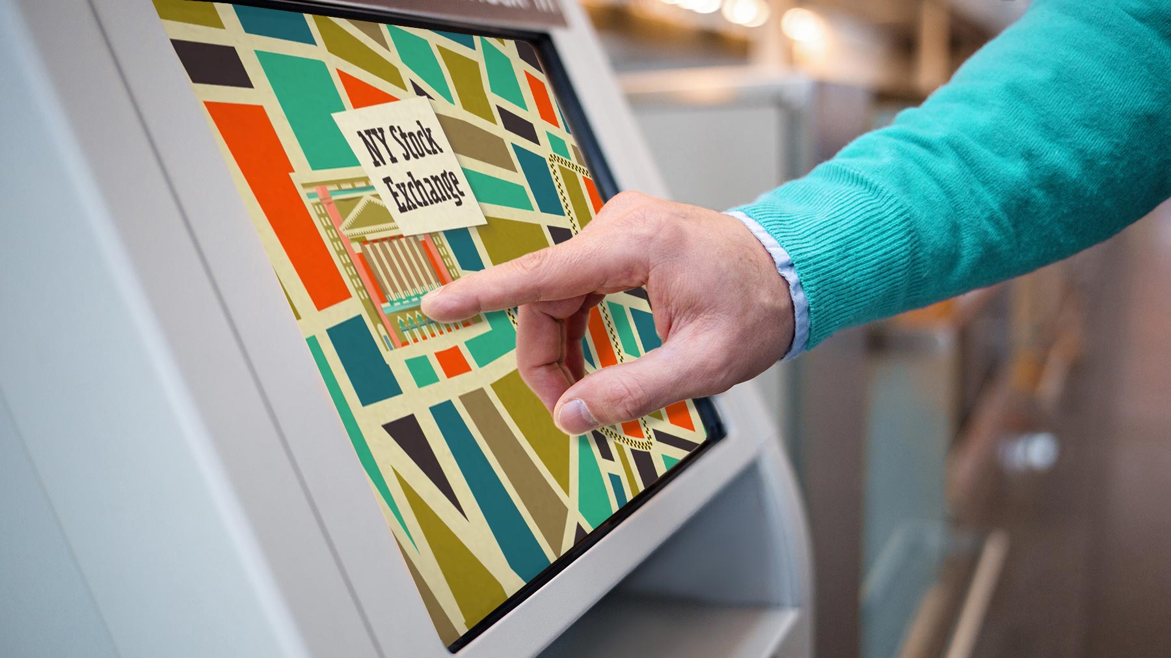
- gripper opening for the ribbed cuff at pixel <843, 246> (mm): 79
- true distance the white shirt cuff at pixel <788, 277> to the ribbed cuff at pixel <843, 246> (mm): 38
